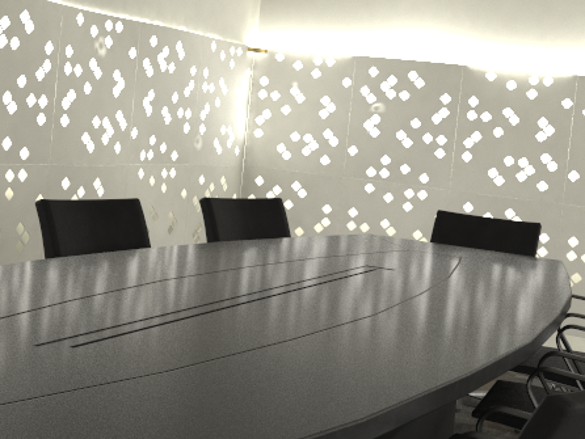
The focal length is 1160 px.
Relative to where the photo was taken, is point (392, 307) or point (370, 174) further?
point (370, 174)

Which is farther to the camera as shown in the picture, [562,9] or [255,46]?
[255,46]

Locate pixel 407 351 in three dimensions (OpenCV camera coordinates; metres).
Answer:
(0.21, 0.25, 2.15)

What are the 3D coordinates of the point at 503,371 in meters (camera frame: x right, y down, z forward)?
(0.40, 0.29, 2.21)

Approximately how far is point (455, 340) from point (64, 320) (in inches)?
29.8

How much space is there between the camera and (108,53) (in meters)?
5.13

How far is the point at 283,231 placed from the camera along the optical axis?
4.27 meters

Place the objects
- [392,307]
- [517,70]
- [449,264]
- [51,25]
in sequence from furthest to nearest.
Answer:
[517,70] → [51,25] → [449,264] → [392,307]

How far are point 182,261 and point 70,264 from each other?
34 cm

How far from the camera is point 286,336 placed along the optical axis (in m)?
2.20

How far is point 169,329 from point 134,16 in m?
3.44

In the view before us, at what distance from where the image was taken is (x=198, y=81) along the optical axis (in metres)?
5.88

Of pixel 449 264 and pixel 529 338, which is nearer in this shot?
pixel 529 338

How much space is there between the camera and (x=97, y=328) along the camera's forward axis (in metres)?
2.11

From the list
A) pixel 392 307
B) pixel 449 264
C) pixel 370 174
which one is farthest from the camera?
pixel 370 174

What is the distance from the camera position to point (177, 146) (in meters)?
5.80

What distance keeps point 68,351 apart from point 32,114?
293 cm

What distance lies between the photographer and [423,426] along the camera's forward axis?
9.30 feet

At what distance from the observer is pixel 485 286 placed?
3.16 metres

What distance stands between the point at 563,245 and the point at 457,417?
1.72 metres

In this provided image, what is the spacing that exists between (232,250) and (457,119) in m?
2.82

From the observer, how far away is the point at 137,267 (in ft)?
9.48

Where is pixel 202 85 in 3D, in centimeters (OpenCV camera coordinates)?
(-45, -68, 593)
